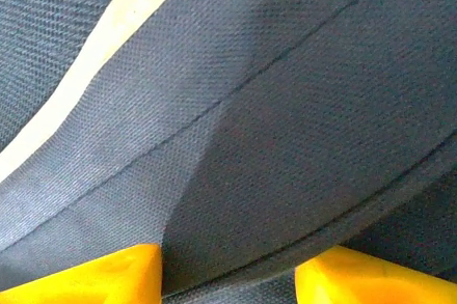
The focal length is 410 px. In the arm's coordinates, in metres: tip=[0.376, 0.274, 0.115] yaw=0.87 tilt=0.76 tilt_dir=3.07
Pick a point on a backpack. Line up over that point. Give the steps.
Backpack: at (236, 129)
Spot straight below the gripper: (231, 261)
Gap right in the picture ≈ 0.008 m
Gap up in the picture ≈ 0.030 m
Picture right, in the arm's axes = (cos(yaw), sin(yaw)) = (cos(0.87), sin(0.87)) = (0.645, 0.764)
Picture up, in the arm's axes = (-sin(yaw), cos(yaw)) = (-0.764, 0.645)
Move = gap right × picture right + gap up × picture up = 0.008 × (0.645, 0.764) + 0.030 × (-0.764, 0.645) = (-0.018, 0.025) m
Target = tip + move = (0.376, 0.274) + (-0.018, 0.025) = (0.358, 0.299) m
Length of the move = √((-0.018)² + 0.025²) = 0.031 m
Lined up to begin with (within 0.02 m)? 0.031 ≥ 0.02, so no
